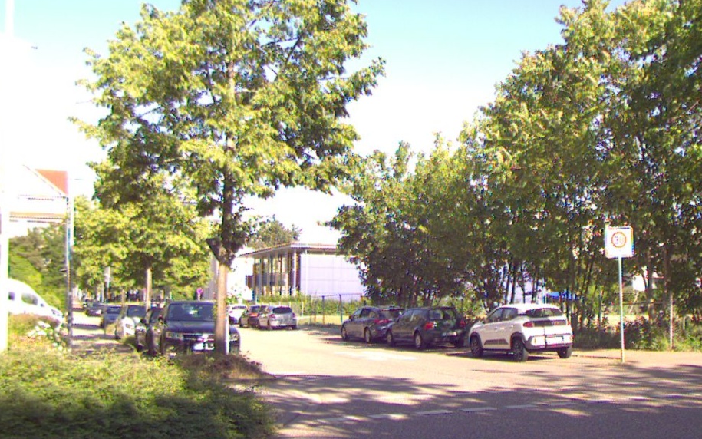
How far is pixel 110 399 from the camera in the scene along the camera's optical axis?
711 centimetres

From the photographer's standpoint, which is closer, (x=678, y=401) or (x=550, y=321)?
(x=678, y=401)

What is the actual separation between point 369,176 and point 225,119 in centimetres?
2526

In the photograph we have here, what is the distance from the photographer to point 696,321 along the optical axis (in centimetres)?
2006

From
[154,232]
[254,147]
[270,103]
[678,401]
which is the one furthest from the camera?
[154,232]

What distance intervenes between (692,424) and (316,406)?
489cm

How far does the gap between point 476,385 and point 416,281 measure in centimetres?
2258

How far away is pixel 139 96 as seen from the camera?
1421 cm

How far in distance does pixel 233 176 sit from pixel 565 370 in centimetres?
751

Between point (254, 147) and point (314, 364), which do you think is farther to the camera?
point (314, 364)

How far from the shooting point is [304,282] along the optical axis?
7780 cm

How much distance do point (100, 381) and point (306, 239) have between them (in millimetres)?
70671

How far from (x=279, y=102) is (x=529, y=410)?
27.6ft

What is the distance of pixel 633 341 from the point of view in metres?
20.8

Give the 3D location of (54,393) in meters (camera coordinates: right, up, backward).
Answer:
(-2.66, -1.51, -6.96)

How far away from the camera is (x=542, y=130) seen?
19.9 meters

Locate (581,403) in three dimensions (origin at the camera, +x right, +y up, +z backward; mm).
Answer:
(3281, -2498, -10349)

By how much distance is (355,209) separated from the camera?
38.9 m

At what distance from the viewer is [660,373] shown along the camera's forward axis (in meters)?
14.0

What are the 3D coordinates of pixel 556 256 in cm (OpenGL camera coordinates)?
(689, -120, -2481)

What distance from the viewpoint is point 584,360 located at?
55.4ft

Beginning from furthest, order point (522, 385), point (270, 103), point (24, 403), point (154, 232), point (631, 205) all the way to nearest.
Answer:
point (154, 232) → point (631, 205) → point (270, 103) → point (522, 385) → point (24, 403)

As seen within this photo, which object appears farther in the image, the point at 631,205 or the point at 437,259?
the point at 437,259
